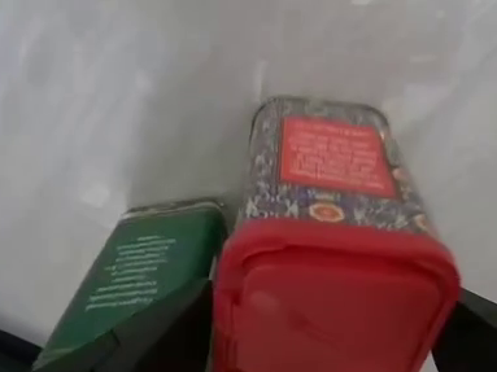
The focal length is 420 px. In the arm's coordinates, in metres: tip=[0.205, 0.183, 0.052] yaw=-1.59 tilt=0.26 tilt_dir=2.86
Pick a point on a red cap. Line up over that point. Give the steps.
Red cap: at (338, 292)
Spot straight below the gripper: (323, 299)
Gap right in the picture ≈ 0.002 m
Gap up in the picture ≈ 0.022 m
Picture right, in the arm's axes = (cos(yaw), sin(yaw)) = (cos(-1.59), sin(-1.59)) = (-0.019, -1.000)
Picture up, in the arm's axes = (-sin(yaw), cos(yaw)) = (1.000, -0.019)
Move = gap right * picture right + gap up * picture up = 0.002 * (-0.019, -1.000) + 0.022 * (1.000, -0.019) = (0.022, -0.002) m
Target = tip + move = (0.205, 0.183) + (0.022, -0.002) = (0.227, 0.181) m
Distance to move = sqrt(0.022^2 + (-0.002)^2) = 0.022 m
Lined up to begin with (within 0.02 m)? 0.022 >= 0.02, so no
